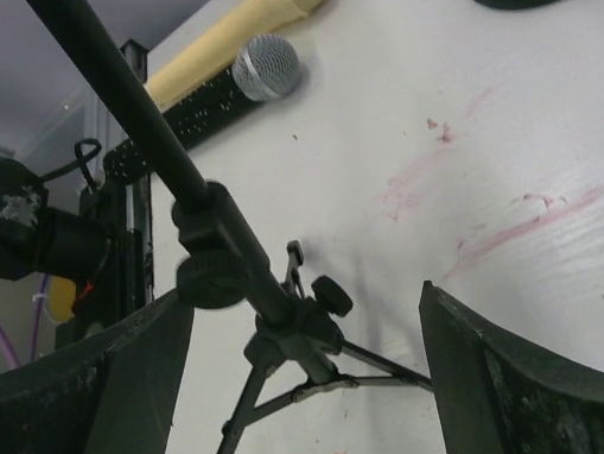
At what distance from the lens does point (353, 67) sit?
0.36 metres

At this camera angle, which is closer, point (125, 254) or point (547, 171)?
point (547, 171)

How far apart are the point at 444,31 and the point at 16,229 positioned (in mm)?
363

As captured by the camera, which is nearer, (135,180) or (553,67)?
(553,67)

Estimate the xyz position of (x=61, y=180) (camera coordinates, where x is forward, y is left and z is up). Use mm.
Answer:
(609, 307, 60)

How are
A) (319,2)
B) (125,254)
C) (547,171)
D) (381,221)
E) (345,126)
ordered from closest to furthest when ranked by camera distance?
(547,171) → (381,221) → (345,126) → (319,2) → (125,254)

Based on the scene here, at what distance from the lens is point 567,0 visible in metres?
0.28

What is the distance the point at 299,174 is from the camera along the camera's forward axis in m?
0.36

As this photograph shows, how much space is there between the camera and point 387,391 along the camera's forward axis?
0.27 meters

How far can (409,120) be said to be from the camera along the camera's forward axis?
317 millimetres

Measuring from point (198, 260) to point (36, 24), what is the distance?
586 mm

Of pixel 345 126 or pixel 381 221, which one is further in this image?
pixel 345 126

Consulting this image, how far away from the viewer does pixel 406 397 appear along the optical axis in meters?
0.26

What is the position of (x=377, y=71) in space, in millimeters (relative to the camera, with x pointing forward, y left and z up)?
(349, -57, 116)

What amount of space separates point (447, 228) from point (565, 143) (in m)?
0.08

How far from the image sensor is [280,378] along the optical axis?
314 millimetres

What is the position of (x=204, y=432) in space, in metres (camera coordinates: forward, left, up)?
(0.339, 0.071, -0.149)

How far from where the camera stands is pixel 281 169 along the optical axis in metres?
0.38

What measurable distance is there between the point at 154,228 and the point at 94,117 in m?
0.24

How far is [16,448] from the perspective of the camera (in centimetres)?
6.5

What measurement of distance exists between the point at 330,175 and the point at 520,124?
13.3 cm

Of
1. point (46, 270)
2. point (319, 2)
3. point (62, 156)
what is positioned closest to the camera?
point (319, 2)

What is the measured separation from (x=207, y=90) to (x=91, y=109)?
288 millimetres
